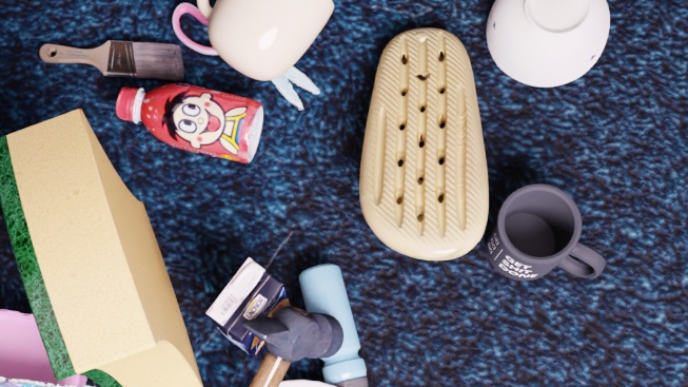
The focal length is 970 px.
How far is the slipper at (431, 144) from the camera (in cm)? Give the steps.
Edges: (423, 28), (423, 260)
Actual size across the view ≈ 21.5 cm
Size in pixels = 260 - 28 = 232 px
Distance from the camera = focal length · actual size / size in pixels = 970 · 21.5 / 232 = 89.9 cm
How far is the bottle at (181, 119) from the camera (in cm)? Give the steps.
Edges: (116, 101), (261, 133)
Actual size across the view ≈ 14.2 cm
Size in pixels = √((261 - 116)² + (133 - 101)²) = 148 px
Distance from the camera = focal length · actual size / size in pixels = 970 · 14.2 / 148 = 93.1 cm
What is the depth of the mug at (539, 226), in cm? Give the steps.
Edges: (488, 259), (604, 259)
Actual size across the view ≈ 10.4 cm
Size in pixels = 604 - 488 = 116 px
Distance from the camera = focal length · actual size / size in pixels = 970 · 10.4 / 116 = 87.0 cm
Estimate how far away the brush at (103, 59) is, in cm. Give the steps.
Edges: (38, 52), (183, 63)
Actual size across the view ≈ 14.6 cm
Size in pixels = √((183 - 38)² + (63 - 52)²) = 145 px
Distance from the camera = focal length · actual size / size in pixels = 970 · 14.6 / 145 = 97.7 cm
